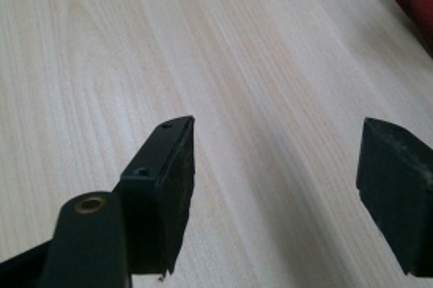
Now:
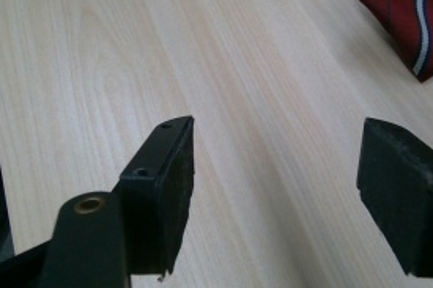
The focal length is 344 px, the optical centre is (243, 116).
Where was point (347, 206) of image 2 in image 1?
[363, 216]
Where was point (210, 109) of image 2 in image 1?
[208, 108]
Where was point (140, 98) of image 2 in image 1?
[133, 97]
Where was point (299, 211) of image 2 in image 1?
[310, 222]
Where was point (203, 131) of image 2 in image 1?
[201, 132]
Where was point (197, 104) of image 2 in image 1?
[194, 103]
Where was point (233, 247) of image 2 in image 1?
[236, 263]
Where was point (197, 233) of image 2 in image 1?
[196, 247]
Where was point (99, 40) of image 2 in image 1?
[88, 34]
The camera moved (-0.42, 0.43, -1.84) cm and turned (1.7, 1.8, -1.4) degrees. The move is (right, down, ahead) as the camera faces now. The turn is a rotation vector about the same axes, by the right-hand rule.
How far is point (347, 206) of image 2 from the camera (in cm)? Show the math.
Match in image 1: (363, 216)
Lens distortion: small
Corrected for the turn = (363, 216) rotated by (-1.7, -1.8, 1.4) degrees = (349, 229)
Parallax in y = 229 - 206 = 23 px
Pixels from centre = 229 - 116 = 113 px
Depth = (focal length × move down - pixels from centre × move ahead) / parallax = (344 × 0.43 - 113 × (-1.84)) / 23 = (147.92 - (-207.92)) / 23 = 355.84 / 23 = 15.5 cm
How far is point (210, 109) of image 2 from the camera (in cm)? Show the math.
Match in image 1: (208, 108)
Lens distortion: small
Corrected for the turn = (208, 108) rotated by (-1.7, -1.8, 1.4) degrees = (197, 117)
Parallax in x = 197 - 210 = -13 px
Pixels from centre = 197 - 243 = -46 px
Depth = (focal length × move right - pixels from centre × move ahead) / parallax = (344 × (-0.42) - (-46) × (-1.84)) / (-13) = (-144.48 - 84.64) / (-13) = -229.12 / (-13) = 17.6 cm
